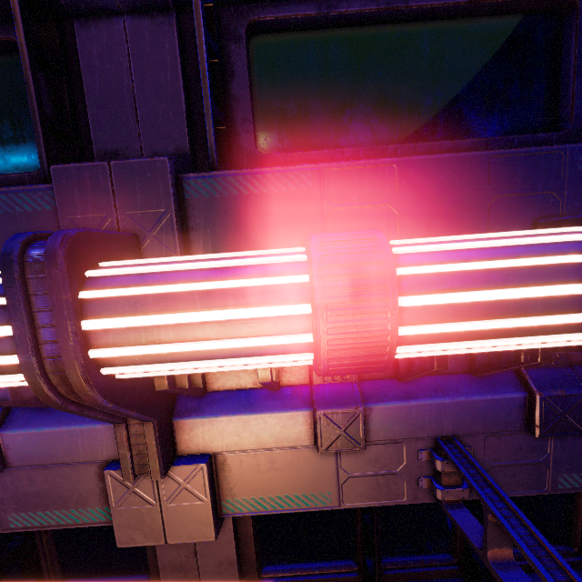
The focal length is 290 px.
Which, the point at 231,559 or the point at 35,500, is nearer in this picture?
the point at 35,500

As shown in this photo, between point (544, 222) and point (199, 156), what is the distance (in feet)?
9.65

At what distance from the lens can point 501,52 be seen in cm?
280

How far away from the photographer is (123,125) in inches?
102

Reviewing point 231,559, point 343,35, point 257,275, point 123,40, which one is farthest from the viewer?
point 231,559

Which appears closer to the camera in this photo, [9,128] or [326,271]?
[326,271]

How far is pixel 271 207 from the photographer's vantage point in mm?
2295

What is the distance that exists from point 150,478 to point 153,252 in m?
1.90

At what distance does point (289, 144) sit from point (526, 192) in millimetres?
2078

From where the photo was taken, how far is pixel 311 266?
1543 mm

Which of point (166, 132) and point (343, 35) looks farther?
point (343, 35)

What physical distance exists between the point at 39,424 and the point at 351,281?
2.99 meters

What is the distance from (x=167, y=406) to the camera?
245 centimetres

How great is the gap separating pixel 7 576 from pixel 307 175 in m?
5.81

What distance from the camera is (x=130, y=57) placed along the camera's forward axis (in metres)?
2.52

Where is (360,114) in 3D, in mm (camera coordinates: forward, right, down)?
(2869, 686, -1744)

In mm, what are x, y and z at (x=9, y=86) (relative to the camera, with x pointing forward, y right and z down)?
(2818, -2726, -1977)

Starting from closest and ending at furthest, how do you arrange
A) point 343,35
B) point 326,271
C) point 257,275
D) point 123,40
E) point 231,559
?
point 326,271 < point 257,275 < point 123,40 < point 343,35 < point 231,559

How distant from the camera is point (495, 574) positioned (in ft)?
6.12

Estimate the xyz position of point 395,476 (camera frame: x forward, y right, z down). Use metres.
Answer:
(2.61, 0.94, 1.66)

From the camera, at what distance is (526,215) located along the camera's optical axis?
91.1 inches

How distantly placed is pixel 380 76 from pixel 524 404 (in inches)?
129

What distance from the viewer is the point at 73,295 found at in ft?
4.88
